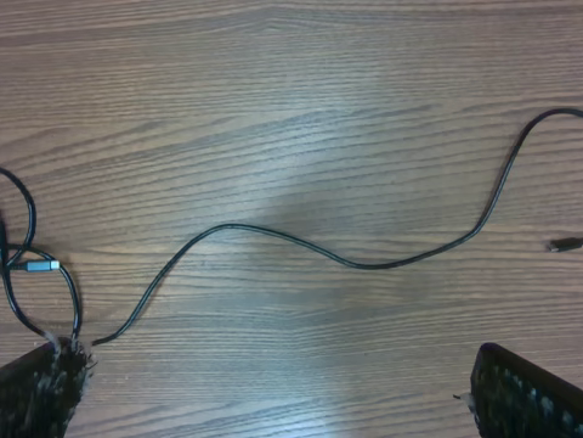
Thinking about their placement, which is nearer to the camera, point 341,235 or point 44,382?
point 44,382

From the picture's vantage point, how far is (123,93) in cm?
37.6

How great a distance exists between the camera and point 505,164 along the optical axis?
0.380m

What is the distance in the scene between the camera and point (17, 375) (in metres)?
0.071

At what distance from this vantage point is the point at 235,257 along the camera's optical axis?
0.385m

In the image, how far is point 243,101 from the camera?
1.235 ft

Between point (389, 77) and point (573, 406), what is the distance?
35.4cm

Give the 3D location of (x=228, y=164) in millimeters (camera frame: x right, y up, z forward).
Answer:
(-60, 52, 380)

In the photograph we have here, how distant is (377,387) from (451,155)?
0.782ft

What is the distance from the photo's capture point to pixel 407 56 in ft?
1.228

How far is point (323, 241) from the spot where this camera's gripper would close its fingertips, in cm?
29.1

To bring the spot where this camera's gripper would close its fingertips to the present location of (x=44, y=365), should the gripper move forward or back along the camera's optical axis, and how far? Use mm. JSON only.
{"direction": "back", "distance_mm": 18}

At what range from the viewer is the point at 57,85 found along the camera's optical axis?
376mm

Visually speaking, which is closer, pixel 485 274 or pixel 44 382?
pixel 44 382

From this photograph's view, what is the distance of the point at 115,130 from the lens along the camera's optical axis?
37.8cm

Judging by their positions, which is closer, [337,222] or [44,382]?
[44,382]

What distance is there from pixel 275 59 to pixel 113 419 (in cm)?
39.2

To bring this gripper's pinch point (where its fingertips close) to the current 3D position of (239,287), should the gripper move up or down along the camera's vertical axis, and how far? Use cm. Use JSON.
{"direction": "down", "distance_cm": 3.3}

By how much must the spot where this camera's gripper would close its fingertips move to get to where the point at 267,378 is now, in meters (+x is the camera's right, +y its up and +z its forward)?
(-0.021, -0.124, 0.297)

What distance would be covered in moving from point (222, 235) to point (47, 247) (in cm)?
17.5

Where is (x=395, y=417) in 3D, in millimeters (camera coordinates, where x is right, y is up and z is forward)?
(104, -198, 394)

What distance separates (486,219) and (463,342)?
0.122 metres

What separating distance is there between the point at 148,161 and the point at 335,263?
0.207 m

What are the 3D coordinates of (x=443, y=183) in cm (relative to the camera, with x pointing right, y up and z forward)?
(14.6, 3.4, 38.1)

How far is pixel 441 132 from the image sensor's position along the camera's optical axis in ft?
1.240
